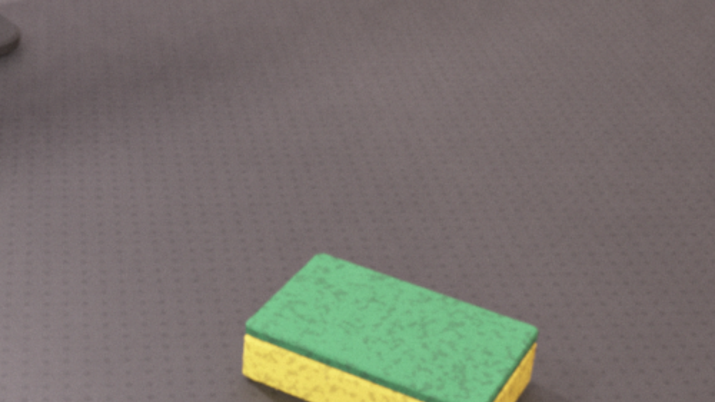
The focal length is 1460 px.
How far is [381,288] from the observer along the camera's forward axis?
662mm

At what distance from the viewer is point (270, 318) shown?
2.076ft

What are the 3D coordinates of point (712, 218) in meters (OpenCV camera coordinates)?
(0.192, 0.009, 0.805)

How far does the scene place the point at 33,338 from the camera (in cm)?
65.0

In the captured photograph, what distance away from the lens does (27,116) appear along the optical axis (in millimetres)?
833

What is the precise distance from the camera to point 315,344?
0.620 metres

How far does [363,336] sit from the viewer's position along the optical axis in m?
0.628

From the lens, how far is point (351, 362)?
0.611 meters

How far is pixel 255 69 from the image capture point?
91.6 centimetres

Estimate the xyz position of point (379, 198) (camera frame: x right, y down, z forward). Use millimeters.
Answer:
(12, -2, 790)

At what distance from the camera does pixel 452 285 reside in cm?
72.2
